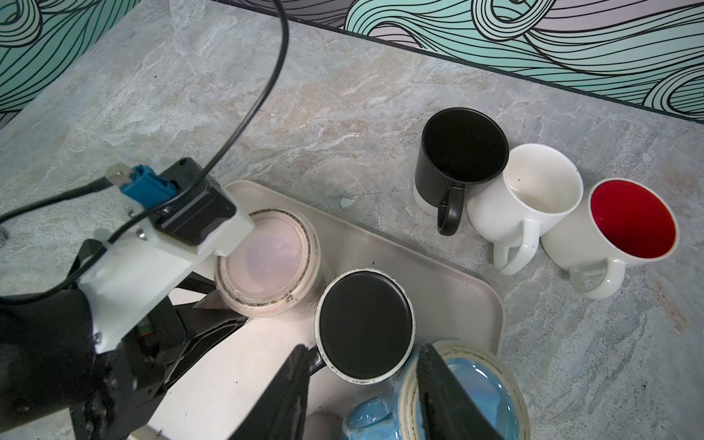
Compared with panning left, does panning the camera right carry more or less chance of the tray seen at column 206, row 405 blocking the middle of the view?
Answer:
less
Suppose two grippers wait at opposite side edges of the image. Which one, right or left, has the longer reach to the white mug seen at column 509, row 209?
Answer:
left
